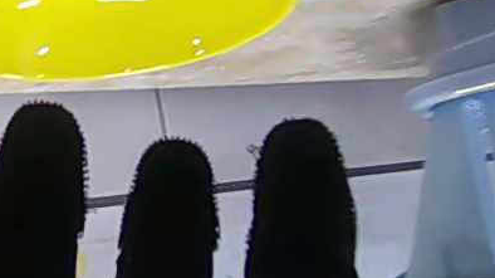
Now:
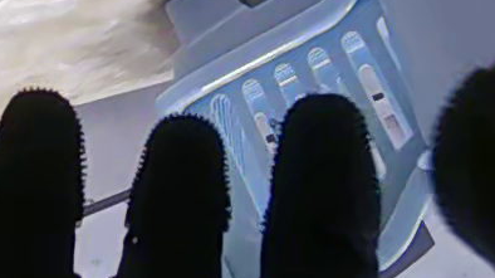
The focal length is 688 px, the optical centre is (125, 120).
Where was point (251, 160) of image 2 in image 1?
[494, 168]
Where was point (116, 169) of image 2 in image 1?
hidden
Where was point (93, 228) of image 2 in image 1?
hidden
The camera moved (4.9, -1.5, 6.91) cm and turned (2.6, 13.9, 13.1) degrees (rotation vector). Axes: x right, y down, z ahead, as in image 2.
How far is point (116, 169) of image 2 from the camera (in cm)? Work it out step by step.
Match in image 1: hidden, so can't triangulate
Estimated depth ≈ 63.6 cm
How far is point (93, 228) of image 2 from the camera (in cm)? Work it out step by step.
Match in image 1: hidden, so can't triangulate
Estimated depth ≈ 60.4 cm
